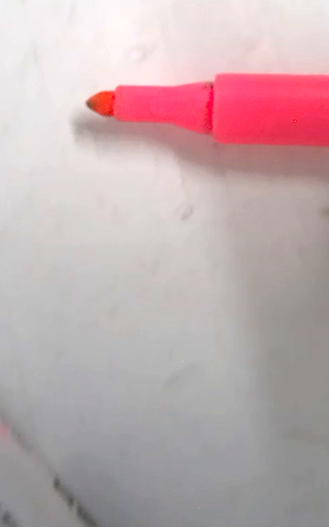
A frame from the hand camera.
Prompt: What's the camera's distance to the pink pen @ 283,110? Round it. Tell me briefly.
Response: It's about 8 centimetres away.

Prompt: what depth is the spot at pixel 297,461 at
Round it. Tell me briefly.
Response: About 11 centimetres from the camera.

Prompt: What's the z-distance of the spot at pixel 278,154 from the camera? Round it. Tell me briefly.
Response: Around 10 centimetres.

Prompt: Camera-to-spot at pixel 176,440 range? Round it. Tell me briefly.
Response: Around 11 centimetres.

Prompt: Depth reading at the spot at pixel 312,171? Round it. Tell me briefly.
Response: It's 10 centimetres away.

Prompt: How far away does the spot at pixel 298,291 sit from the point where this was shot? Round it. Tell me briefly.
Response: I'd estimate 10 centimetres.

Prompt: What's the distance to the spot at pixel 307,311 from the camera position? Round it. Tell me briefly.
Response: Close to 10 centimetres.

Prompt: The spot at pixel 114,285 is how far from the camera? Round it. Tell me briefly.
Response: The depth is 11 centimetres.

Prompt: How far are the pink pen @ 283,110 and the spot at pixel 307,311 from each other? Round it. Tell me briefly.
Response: I get 4 centimetres.

